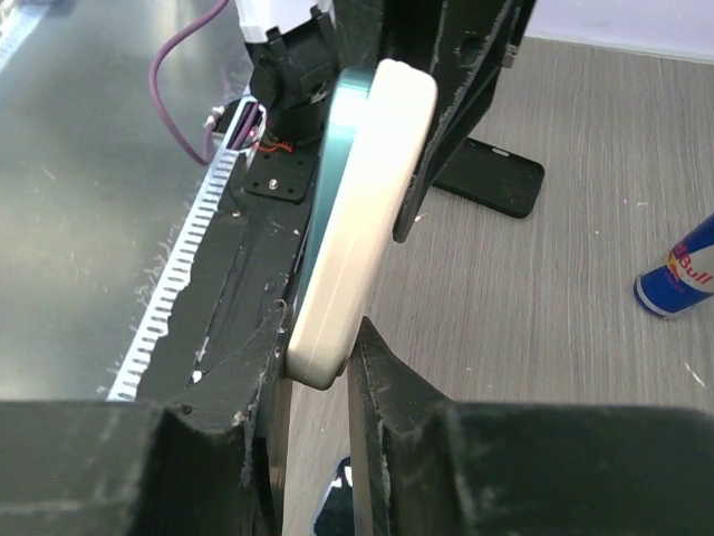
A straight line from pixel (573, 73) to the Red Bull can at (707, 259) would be thirty-four centimetres long.
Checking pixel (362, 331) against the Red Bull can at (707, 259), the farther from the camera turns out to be the Red Bull can at (707, 259).
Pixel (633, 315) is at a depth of forty-eight centimetres.
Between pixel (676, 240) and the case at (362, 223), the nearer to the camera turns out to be the case at (362, 223).
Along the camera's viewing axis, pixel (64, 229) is fifty centimetres out.
